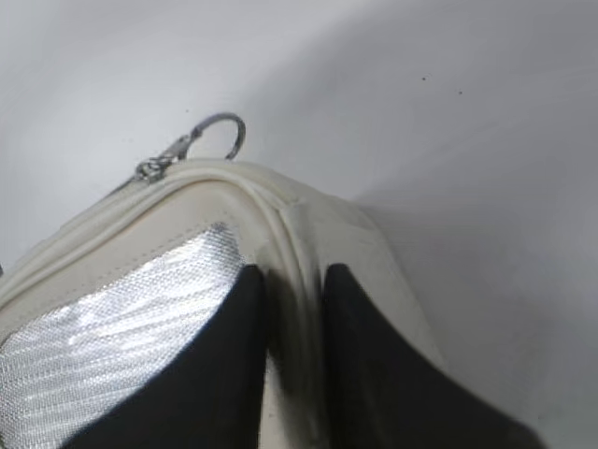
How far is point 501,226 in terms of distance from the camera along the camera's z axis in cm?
21.0

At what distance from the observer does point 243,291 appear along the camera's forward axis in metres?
0.102

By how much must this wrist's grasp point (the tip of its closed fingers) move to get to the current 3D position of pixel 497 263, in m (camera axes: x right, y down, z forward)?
(0.090, 0.000, 0.088)

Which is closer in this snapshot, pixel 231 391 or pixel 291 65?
pixel 231 391

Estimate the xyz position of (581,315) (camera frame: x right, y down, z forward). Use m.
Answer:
(0.117, 0.045, 0.193)

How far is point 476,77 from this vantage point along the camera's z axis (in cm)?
21.7

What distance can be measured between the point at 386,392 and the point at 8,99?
381mm

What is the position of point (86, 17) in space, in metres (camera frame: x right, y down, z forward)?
(-0.151, -0.133, 0.325)

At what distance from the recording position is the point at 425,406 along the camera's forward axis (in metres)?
0.063

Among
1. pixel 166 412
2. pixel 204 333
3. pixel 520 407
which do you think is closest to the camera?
pixel 166 412

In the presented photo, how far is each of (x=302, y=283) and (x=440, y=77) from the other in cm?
15.5

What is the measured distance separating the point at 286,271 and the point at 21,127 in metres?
0.313

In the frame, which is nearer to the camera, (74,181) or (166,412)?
(166,412)

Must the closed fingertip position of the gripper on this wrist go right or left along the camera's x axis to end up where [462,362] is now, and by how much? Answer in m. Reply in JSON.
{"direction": "right", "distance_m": 0.075}

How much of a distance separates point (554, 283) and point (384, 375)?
0.520 ft

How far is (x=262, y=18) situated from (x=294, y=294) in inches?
8.16

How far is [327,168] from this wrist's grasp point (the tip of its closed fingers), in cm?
13.2

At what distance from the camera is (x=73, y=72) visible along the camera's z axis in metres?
0.324

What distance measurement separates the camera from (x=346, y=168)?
240mm

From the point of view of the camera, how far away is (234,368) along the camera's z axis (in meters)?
0.075

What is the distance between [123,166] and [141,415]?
10.13 inches

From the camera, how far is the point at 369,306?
95 millimetres

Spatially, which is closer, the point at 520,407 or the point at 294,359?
the point at 294,359

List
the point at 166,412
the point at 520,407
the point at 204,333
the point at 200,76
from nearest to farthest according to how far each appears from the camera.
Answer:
the point at 166,412 < the point at 204,333 < the point at 520,407 < the point at 200,76

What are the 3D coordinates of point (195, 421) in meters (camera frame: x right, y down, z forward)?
(-0.014, 0.028, 0.060)

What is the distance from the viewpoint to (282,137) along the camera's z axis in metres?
0.256

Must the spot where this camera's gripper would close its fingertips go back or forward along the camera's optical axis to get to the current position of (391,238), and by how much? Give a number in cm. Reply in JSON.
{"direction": "forward", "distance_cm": 10.7}
